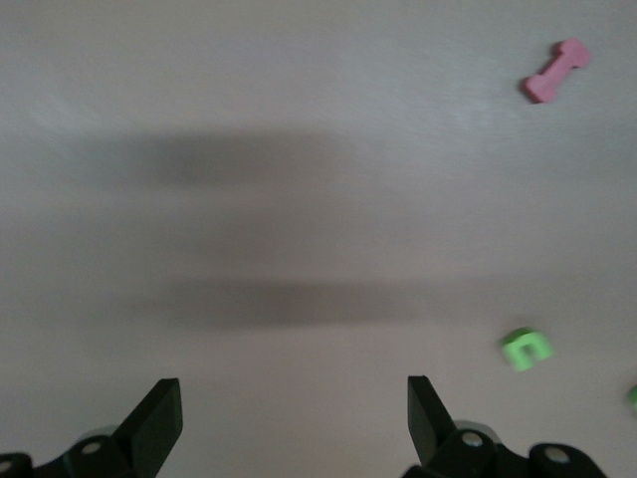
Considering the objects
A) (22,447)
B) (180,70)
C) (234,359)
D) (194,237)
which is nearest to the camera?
(180,70)

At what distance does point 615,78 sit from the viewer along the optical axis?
0.213m

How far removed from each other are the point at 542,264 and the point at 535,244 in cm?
1.4

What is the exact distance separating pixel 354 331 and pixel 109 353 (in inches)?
6.62

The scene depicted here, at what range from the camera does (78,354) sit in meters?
0.263

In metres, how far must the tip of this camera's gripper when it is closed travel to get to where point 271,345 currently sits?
0.097

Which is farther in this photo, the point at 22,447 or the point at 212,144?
the point at 22,447

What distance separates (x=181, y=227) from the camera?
0.782 feet

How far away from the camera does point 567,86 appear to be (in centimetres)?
21.4

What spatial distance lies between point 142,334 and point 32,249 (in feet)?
0.286

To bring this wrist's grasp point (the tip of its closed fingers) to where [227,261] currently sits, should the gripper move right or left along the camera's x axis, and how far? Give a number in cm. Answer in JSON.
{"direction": "left", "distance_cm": 4.8}

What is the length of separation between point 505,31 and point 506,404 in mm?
238

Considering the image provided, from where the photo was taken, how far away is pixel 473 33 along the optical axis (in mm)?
208

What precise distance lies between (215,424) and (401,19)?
287mm

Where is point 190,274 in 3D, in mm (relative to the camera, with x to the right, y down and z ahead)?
(-83, 22, 246)

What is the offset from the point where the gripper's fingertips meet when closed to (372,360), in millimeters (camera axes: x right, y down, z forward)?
(46, 22, 96)

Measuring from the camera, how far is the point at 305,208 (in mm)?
234

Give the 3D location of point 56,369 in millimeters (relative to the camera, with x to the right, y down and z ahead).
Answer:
(-185, 90, 266)

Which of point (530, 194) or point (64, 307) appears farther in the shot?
point (64, 307)

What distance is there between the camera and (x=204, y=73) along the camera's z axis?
215 millimetres

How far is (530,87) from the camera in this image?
20.8 centimetres

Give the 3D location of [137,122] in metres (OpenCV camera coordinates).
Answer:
(-0.106, -0.068, 0.223)

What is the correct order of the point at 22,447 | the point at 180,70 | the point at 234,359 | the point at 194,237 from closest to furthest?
1. the point at 180,70
2. the point at 194,237
3. the point at 234,359
4. the point at 22,447

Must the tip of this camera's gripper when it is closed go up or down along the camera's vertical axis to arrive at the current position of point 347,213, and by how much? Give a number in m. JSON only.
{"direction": "up", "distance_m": 0.076}

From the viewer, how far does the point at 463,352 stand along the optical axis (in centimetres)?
25.7

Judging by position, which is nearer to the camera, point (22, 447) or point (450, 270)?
point (450, 270)

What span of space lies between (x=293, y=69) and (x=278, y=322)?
155 mm
